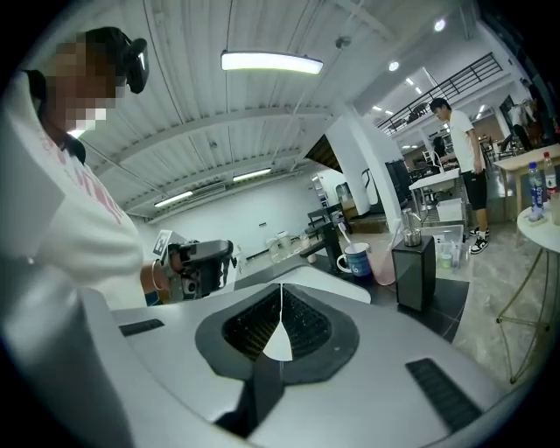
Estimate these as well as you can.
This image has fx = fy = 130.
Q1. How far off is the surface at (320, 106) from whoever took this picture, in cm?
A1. Approximately 217.2 cm

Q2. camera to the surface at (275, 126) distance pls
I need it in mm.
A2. Approximately 2470 mm

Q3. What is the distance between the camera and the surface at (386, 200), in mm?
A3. Approximately 1942 mm

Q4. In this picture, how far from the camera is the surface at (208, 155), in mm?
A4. Approximately 2535 mm

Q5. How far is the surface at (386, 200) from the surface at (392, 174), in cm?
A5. Approximately 86.2 cm

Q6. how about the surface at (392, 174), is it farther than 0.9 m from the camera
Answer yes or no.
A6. Yes

